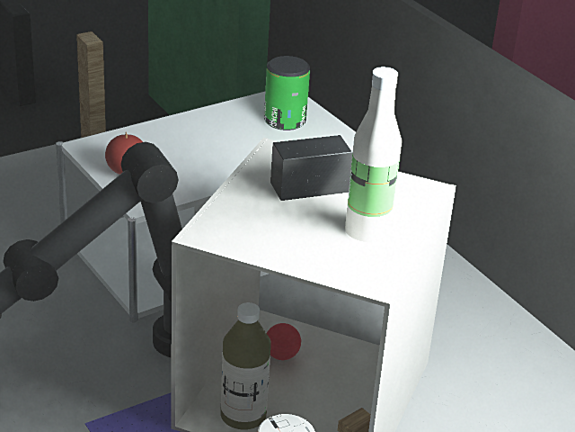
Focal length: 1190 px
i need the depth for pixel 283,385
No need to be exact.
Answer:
6 feet
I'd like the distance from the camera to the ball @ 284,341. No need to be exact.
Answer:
6 feet
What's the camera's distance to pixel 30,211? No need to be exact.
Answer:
7 feet
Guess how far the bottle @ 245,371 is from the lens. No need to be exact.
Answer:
5 feet
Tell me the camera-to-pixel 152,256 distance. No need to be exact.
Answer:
7 feet
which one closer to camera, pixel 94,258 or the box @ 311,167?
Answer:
the box @ 311,167
